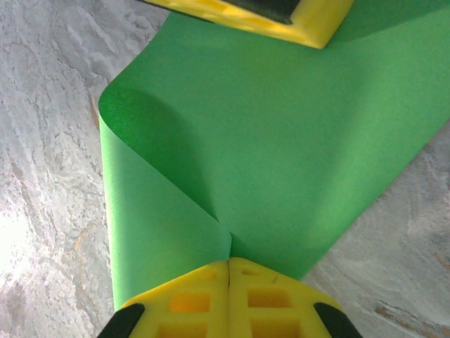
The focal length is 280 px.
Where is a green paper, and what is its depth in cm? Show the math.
Location: (263, 140)
Opposite edges: (103, 164), (428, 139)
Apparent size = √((428 − 103)² + (164 − 139)²) = 326 px
Real size ≈ 11.7 cm
Depth = focal length × real size ÷ apparent size = 280 × 11.7 ÷ 326 = 10.0 cm
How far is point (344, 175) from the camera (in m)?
0.082
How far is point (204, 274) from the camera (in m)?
0.080
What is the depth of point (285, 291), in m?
0.070
